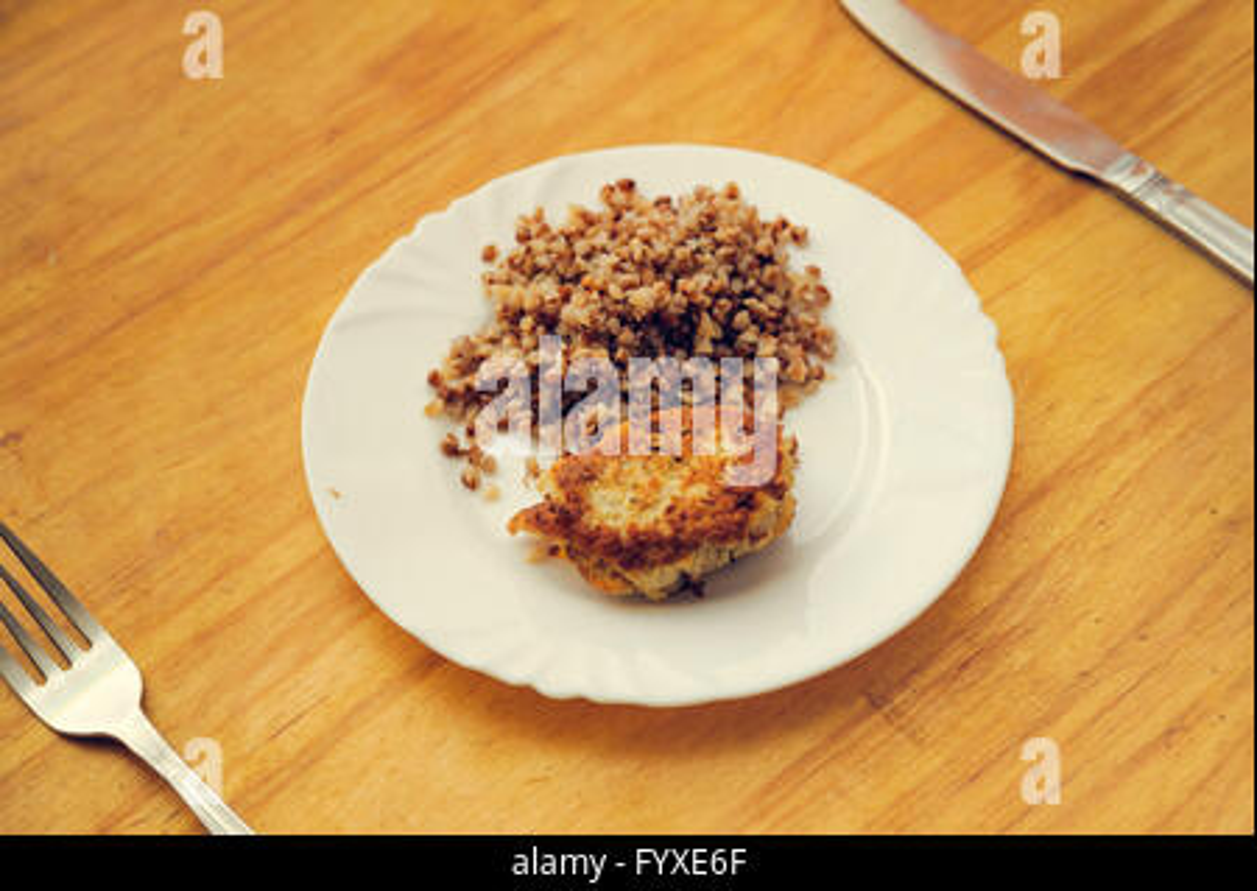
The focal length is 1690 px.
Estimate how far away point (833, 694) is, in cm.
44.5
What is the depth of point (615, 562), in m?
0.437
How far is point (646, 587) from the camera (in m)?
0.440
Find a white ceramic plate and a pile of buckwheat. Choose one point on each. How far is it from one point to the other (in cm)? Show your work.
White ceramic plate: pixel (755, 610), depth ≈ 44.1 cm
Pile of buckwheat: pixel (641, 297), depth ≈ 48.4 cm
Gap in the image plane ≈ 9.1 cm
Depth gap = 48.4 − 44.1 = 4.3 cm
Total distance = √(gap in the image plane² + depth gap²) = √(9.1² + 4.3²) = 10.1 cm
